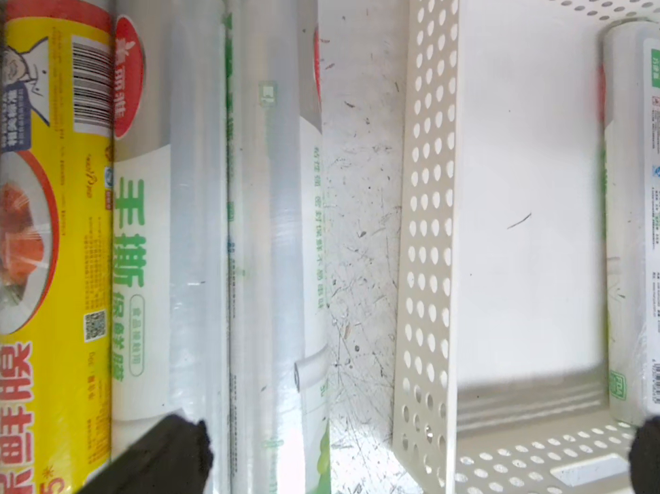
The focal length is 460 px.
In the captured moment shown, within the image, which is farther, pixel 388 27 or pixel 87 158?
pixel 388 27

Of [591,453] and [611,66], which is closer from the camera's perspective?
[591,453]

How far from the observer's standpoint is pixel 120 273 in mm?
222

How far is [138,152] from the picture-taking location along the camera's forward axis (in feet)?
0.71

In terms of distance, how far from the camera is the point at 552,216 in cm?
33.6

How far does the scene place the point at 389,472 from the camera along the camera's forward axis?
30.3cm

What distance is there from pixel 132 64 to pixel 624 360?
1.209 feet

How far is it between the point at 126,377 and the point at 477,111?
0.838 ft

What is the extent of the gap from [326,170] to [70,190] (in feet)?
0.42

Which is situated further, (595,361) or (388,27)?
(595,361)

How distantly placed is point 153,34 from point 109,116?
4.1 centimetres

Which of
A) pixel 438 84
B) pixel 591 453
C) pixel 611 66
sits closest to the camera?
pixel 438 84

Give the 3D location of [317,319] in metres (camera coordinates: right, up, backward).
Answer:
(-0.004, -0.033, -0.242)

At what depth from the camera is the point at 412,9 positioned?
0.29 metres

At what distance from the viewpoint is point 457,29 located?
0.23 m

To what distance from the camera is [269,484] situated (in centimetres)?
23.9

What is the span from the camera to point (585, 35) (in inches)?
13.45

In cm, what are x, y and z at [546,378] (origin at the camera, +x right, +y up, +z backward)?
(16.7, -9.4, -33.7)

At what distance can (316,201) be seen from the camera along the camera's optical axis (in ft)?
0.79

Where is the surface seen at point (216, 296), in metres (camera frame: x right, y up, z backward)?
(-0.050, -0.020, -0.232)

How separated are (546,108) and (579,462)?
0.776 feet

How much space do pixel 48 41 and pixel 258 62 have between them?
3.30 inches

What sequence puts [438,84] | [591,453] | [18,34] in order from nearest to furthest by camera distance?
[18,34], [438,84], [591,453]
